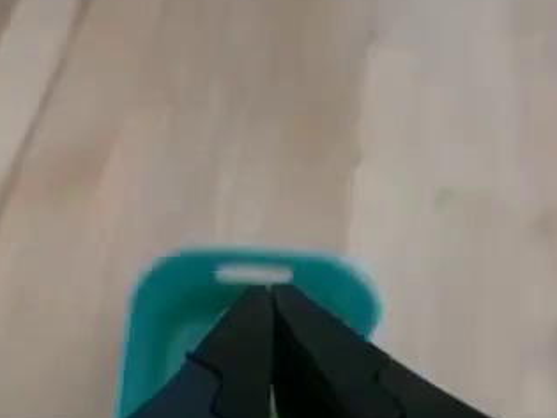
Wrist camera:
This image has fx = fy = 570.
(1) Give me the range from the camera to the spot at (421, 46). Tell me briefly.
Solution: Looks like 39.8 centimetres.
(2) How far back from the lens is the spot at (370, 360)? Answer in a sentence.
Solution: It's roughly 7.4 centimetres from the lens.
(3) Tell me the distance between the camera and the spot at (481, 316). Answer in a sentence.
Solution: The depth is 31.2 centimetres.
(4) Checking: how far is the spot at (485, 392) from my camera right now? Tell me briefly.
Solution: Approximately 29.3 centimetres.
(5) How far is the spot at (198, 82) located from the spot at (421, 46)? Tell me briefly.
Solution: Just about 15.4 centimetres.
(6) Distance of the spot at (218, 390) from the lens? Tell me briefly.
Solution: Close to 6.4 centimetres.
